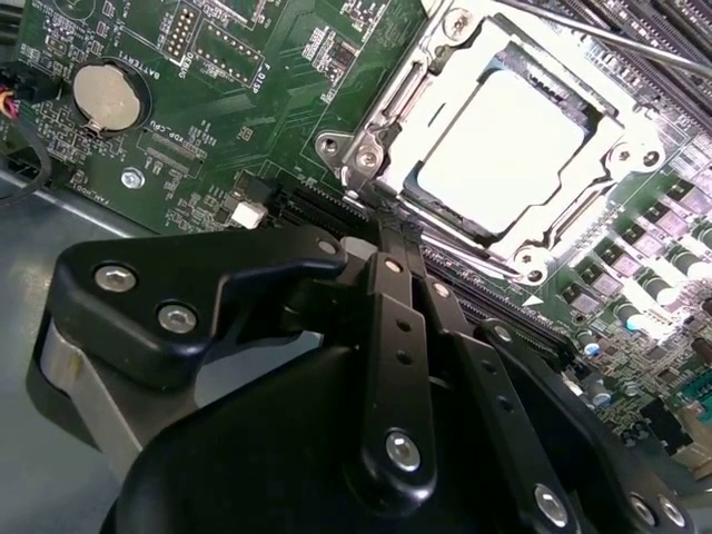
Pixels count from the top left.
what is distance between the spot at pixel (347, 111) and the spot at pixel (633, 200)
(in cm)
10.6 cm
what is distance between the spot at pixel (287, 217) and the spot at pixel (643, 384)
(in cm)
18.0 cm
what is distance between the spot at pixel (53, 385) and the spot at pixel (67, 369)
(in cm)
0.7 cm
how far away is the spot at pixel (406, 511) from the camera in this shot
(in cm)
6.0 cm
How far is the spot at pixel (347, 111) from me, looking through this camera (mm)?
142 mm
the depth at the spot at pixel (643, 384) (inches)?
8.0 in
